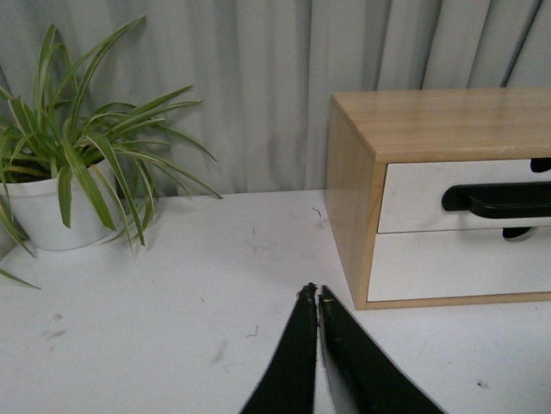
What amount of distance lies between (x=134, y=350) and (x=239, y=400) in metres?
0.14

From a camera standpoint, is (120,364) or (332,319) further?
(120,364)

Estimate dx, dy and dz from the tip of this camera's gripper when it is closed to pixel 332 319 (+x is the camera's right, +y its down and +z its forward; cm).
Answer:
(0.5, 0.4, -2.1)

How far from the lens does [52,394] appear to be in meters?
0.34

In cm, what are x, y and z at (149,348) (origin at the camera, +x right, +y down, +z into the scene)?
(-14.1, 15.3, 38.2)

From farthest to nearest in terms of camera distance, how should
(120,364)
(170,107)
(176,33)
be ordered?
1. (170,107)
2. (176,33)
3. (120,364)

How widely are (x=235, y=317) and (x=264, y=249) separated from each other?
138mm

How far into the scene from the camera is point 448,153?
0.31 meters

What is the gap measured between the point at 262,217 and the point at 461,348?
0.36m

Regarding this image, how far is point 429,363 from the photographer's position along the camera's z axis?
0.35 meters

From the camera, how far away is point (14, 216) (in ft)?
1.72

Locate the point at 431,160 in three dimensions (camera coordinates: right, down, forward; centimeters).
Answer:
(14.5, -4.7, 31.7)

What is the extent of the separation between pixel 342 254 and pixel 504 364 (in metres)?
0.22

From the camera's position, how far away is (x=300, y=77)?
57.4 cm

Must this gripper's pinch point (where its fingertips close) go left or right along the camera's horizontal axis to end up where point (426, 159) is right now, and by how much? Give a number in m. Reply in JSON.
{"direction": "right", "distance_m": 0.130}

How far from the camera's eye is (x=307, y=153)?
0.64m

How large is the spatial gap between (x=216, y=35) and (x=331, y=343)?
0.57m

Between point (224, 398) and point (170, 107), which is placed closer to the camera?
point (224, 398)

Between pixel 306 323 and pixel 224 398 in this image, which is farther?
pixel 224 398

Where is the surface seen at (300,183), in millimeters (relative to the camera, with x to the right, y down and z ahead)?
(50, -57, 684)

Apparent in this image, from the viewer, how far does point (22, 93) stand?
0.56m

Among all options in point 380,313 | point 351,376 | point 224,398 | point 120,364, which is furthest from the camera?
point 380,313

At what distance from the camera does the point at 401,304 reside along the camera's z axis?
415 millimetres

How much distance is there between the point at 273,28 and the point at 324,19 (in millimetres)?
78

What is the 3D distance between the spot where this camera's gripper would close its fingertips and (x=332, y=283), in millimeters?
376

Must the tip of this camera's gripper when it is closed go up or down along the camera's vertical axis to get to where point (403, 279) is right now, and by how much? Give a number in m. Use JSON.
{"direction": "down", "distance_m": 0.057}

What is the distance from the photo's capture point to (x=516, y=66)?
54.7cm
